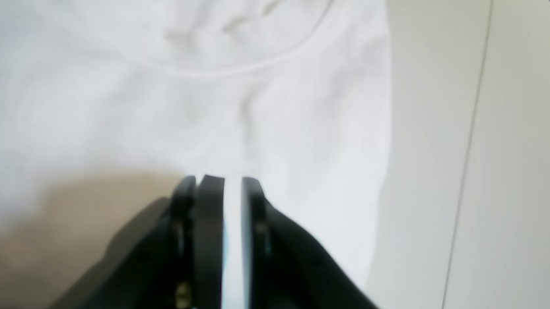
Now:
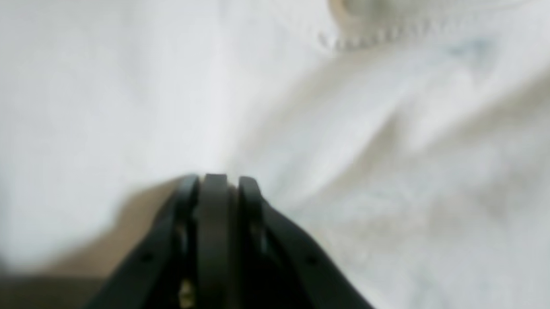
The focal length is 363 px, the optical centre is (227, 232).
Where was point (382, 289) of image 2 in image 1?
out of view
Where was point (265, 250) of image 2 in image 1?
on the gripper
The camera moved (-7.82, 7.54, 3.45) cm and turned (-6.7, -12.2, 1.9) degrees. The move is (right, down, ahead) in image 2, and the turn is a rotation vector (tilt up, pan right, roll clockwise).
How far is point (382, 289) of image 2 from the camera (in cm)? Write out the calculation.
Match in image 1: out of view, so can't triangulate
Estimated depth: about 13.6 cm
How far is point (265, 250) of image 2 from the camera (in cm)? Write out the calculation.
Match in image 1: it moves with the camera, so can't triangulate
Estimated depth: about 8.8 cm
